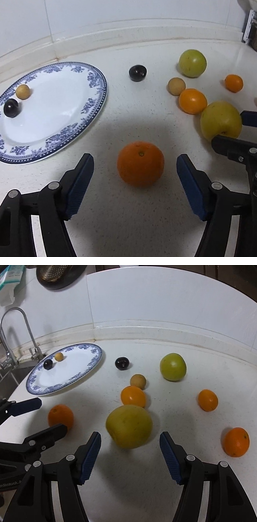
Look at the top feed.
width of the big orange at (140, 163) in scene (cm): 3.9
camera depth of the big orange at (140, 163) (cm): 11.3
